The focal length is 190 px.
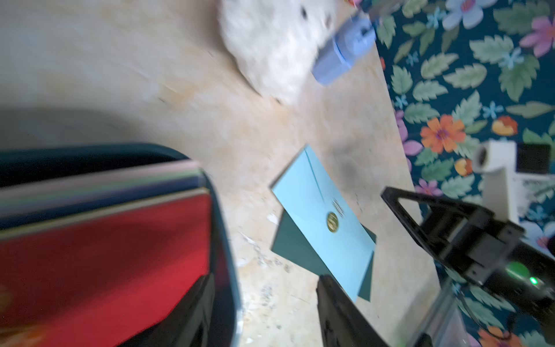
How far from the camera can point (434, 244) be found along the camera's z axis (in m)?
0.207

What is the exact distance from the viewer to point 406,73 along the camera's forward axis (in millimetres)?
543

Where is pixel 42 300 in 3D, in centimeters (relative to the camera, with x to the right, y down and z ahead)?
(-10.8, 5.6, 9.2)

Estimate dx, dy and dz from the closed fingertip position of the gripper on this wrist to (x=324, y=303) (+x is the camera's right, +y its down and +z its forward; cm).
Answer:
(2.3, 0.1, -1.3)

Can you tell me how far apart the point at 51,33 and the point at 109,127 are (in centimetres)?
8.6

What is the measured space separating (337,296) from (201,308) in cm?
5.6

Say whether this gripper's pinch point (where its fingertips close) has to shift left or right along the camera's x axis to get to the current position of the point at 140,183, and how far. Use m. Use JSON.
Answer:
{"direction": "left", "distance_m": 0.078}

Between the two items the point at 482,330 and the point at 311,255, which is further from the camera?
the point at 482,330

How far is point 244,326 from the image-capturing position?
209 millimetres

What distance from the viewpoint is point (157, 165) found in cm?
12.5

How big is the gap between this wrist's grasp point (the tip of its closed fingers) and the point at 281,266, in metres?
0.164

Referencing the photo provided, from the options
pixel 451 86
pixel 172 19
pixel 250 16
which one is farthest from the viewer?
pixel 451 86

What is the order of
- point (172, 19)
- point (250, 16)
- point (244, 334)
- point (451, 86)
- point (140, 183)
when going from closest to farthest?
point (140, 183), point (250, 16), point (244, 334), point (172, 19), point (451, 86)

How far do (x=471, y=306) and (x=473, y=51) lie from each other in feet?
1.930

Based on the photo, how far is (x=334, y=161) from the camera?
34.7 centimetres

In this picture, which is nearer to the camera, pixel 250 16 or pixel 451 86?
pixel 250 16

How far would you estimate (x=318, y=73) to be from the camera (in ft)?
1.157

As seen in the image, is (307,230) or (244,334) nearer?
(244,334)

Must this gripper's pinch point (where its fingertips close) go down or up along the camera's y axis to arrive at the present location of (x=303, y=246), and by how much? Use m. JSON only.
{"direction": "down", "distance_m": 0.045}

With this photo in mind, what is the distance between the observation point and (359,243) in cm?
34.3

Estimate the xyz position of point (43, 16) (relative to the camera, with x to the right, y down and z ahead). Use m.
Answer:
(-0.195, -0.129, 0.167)

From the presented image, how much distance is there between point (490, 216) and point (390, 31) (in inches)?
22.60

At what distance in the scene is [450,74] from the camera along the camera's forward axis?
0.476 meters

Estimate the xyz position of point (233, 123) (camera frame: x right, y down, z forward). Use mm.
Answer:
(-45, -61, 250)

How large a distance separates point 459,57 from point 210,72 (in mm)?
585

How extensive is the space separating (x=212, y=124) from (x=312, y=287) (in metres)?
0.241

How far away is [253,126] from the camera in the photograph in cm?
26.6
